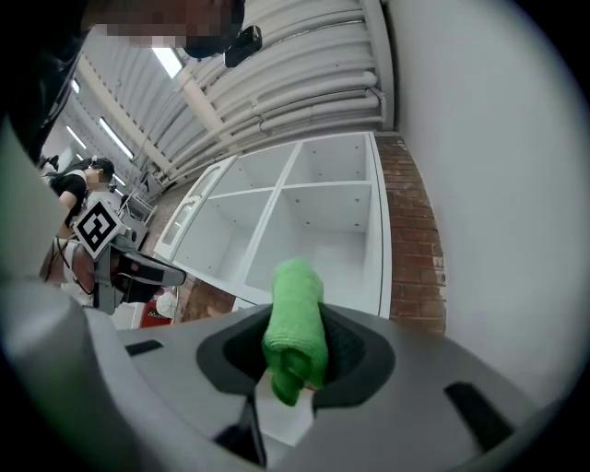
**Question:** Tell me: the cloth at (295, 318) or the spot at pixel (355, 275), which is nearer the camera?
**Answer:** the cloth at (295, 318)

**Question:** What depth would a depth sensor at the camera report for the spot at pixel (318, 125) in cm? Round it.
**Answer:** approximately 102 centimeters

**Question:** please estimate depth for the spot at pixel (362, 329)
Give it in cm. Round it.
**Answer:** approximately 6 centimeters

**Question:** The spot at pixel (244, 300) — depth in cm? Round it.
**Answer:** approximately 27 centimeters

